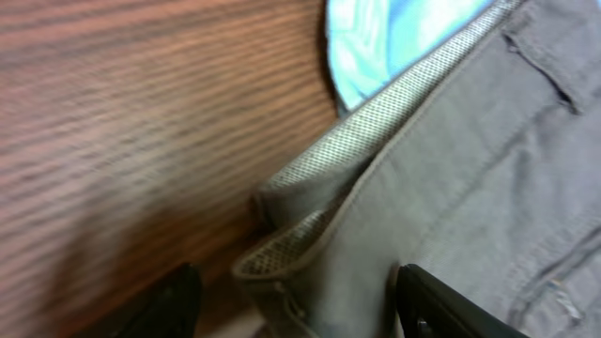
Verify: TCP axis passes within 0.04 meters of the grey fabric near (472, 202).
Nope.
Along the approach axis, how far is the grey fabric near (472, 202) ahead of the jaws? Round it. Reply in plain English.
Along the gripper's pointing direction, the grey fabric near (472, 202) lies ahead of the fingertips by 0.03 meters.
